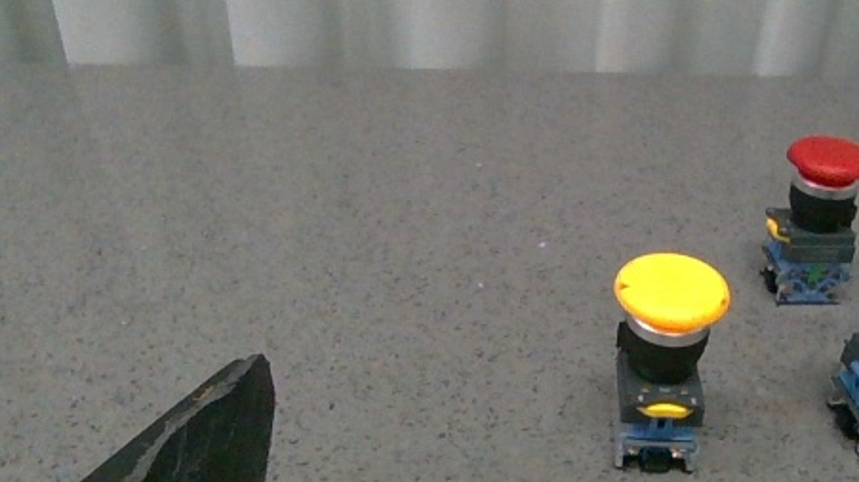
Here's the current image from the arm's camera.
is the yellow button at [671, 292] thinner than 1.7 cm across
Answer yes or no.

no

Is the yellow button at [671, 292] farther from the camera than the red button at [833, 162], or is it the other way around?

the red button

Determine the distance from the red button at [833, 162] to the yellow button at [671, 292].

13.4 cm

